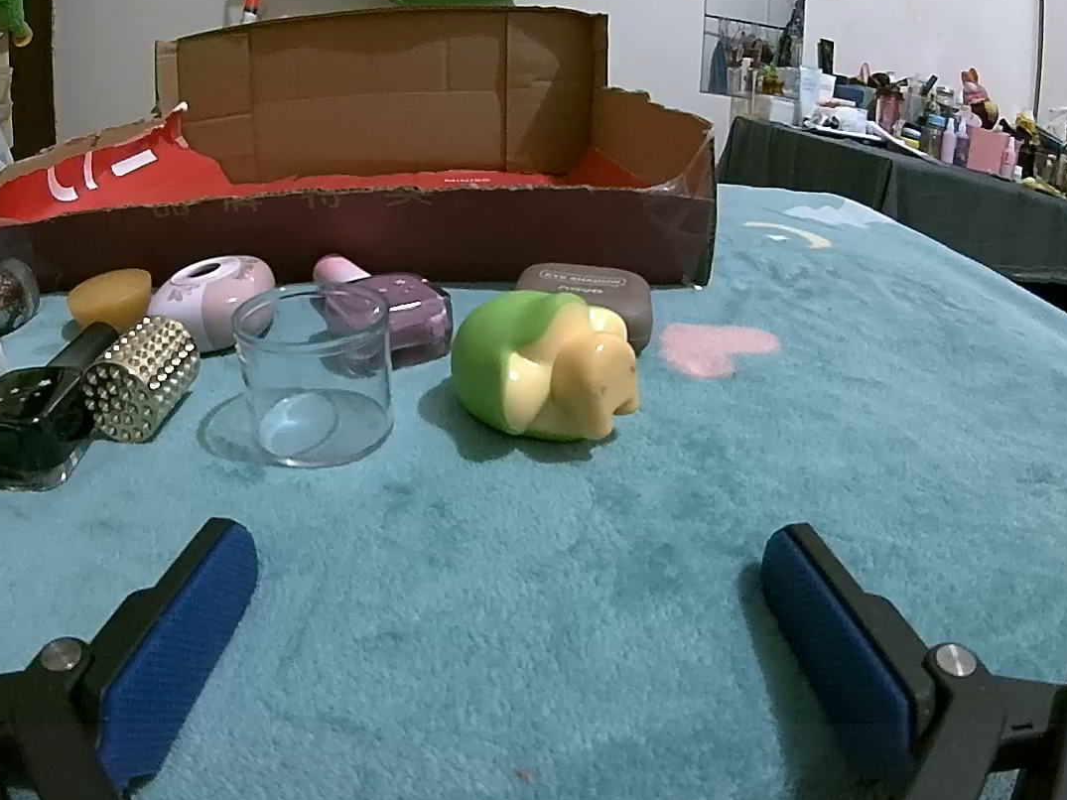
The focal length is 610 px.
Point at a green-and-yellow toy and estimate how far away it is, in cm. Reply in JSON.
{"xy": [544, 363], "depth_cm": 14.0}
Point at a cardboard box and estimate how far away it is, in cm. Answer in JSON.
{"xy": [450, 144], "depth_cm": 46.6}
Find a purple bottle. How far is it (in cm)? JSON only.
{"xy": [422, 310], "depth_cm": 18.5}
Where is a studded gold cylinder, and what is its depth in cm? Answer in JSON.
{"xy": [141, 377], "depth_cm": 13.5}
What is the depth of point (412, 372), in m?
0.182
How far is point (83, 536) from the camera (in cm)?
10.6
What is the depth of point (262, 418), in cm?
13.3
